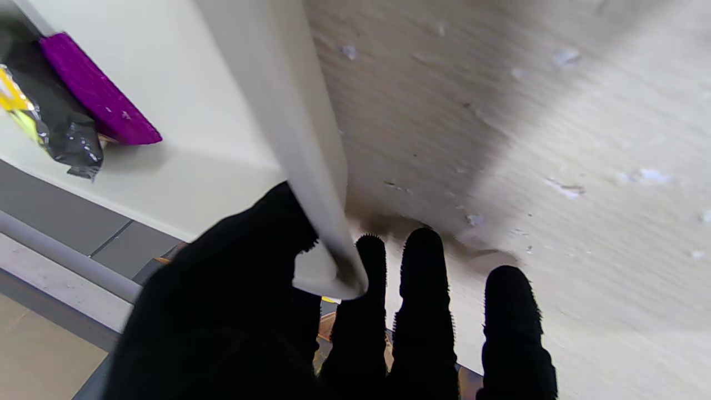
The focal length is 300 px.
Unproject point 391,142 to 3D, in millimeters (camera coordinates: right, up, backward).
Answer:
(15, 20, -96)

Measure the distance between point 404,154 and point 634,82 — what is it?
55mm

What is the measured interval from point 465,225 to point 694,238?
0.06 m

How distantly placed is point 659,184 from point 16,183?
1.645 feet

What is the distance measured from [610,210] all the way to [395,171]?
0.06 m

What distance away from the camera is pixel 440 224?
124mm

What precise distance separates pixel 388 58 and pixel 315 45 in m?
0.02

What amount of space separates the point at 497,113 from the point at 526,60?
1.4cm

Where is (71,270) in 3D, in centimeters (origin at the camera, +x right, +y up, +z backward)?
(-26.8, -6.3, -29.5)

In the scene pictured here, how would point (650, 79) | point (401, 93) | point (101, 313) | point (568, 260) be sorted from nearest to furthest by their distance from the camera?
point (650, 79)
point (401, 93)
point (568, 260)
point (101, 313)

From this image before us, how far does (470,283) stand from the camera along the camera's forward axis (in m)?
0.16

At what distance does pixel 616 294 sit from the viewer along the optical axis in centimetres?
11.5

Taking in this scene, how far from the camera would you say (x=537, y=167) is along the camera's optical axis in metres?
0.08

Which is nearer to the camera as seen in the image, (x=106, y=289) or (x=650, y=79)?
(x=650, y=79)

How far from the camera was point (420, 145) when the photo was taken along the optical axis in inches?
3.62

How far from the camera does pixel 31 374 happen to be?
0.25m

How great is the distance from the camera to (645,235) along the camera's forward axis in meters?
0.09

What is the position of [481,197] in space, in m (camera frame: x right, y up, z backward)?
(0.045, 0.003, -0.100)

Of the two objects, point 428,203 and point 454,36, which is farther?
point 428,203

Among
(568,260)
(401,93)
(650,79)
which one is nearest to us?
(650,79)

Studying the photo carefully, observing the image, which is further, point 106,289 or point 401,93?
point 106,289

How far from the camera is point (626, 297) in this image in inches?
4.48

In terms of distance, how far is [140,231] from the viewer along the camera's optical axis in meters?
0.34
